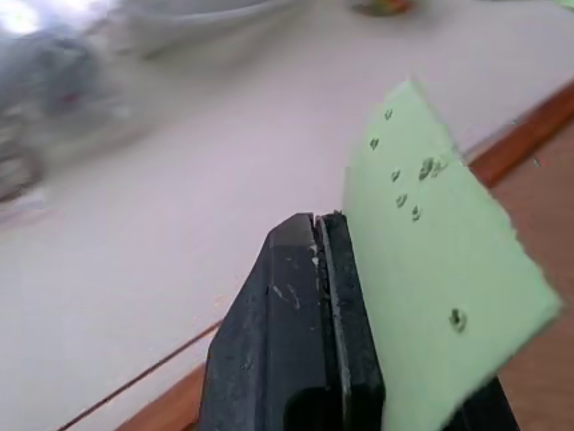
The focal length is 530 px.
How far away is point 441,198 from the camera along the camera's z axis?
62 mm

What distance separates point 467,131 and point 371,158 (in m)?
0.242

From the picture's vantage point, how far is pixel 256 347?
2.47 inches

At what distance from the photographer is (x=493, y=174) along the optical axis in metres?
0.293

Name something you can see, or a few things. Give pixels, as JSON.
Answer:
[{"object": "note", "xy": [438, 308]}]

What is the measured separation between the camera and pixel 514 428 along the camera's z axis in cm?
6.0

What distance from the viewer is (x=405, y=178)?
0.231 ft

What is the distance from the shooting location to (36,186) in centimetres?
29.1

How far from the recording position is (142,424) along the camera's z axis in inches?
8.31

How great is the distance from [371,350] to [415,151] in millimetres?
27

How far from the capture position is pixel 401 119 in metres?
0.079

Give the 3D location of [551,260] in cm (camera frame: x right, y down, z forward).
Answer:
(12.8, 2.2, 25.7)

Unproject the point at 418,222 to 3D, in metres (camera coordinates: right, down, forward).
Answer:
(0.016, 0.001, 0.064)
